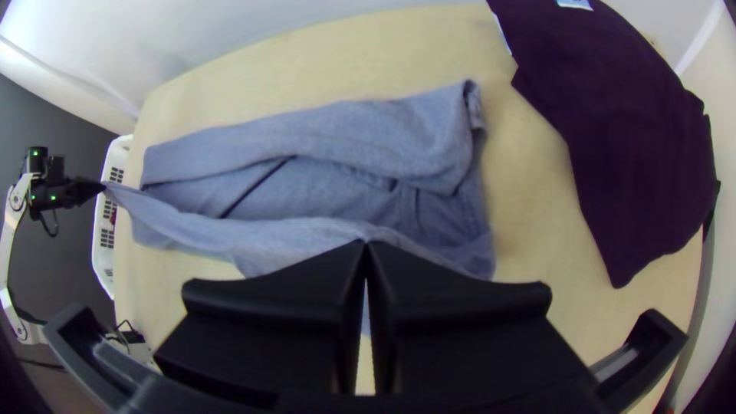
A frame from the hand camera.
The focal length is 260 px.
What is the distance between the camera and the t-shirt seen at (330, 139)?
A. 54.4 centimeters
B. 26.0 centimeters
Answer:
B
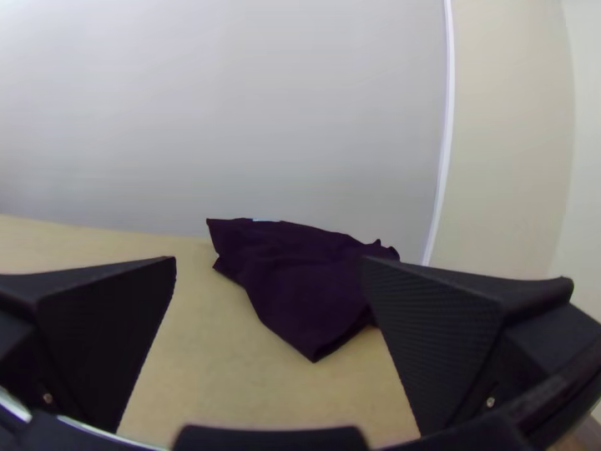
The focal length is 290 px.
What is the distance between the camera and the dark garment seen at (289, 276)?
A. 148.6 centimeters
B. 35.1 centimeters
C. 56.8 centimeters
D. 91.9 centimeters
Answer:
B
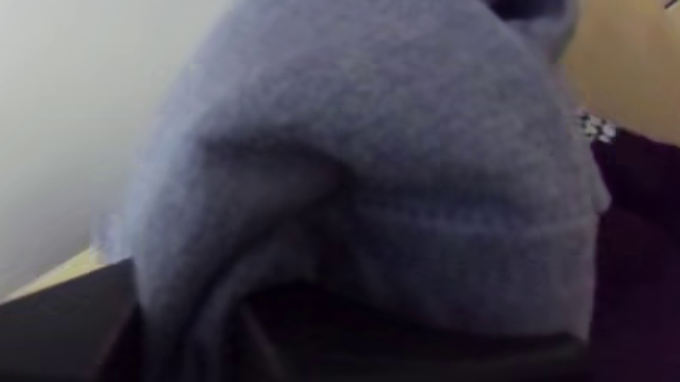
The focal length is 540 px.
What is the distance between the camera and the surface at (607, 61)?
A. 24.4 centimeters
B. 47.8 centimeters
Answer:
A
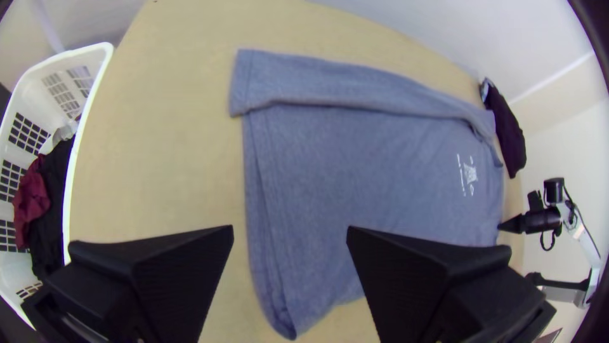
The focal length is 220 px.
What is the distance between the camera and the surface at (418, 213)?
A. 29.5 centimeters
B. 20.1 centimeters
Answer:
A
